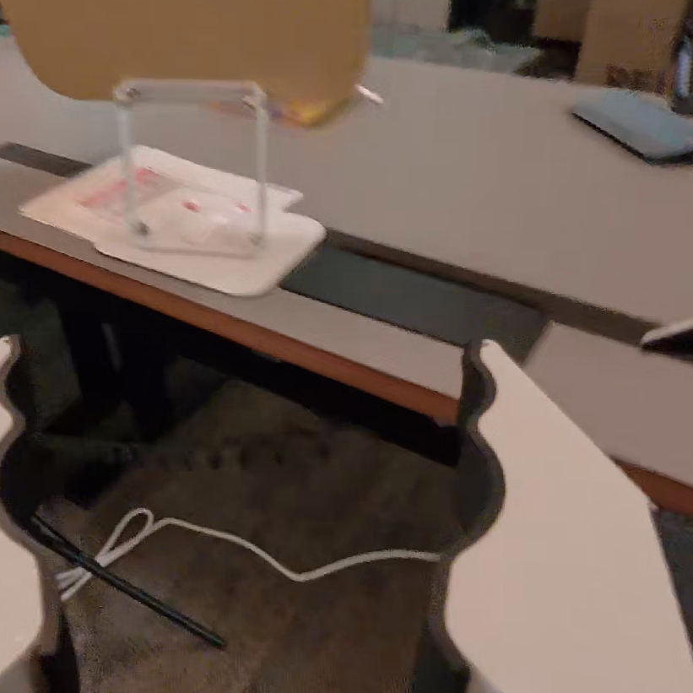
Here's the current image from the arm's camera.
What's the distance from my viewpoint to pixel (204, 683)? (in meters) Looking through the camera, pixel (204, 683) is about 1.135 meters away.
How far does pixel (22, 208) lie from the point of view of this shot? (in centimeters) In this image, the depth of pixel (22, 208) is roughly 83.4 centimeters.
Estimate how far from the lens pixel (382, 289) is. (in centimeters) The depth of pixel (382, 289) is 70.5 centimeters.
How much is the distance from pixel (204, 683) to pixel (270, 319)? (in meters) The direct distance between pixel (204, 683) and pixel (270, 319) works out to 0.807 meters.
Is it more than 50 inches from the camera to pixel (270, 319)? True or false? False
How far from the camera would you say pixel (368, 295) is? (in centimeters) Along the camera's viewing axis, pixel (368, 295) is 69.7 centimeters out.
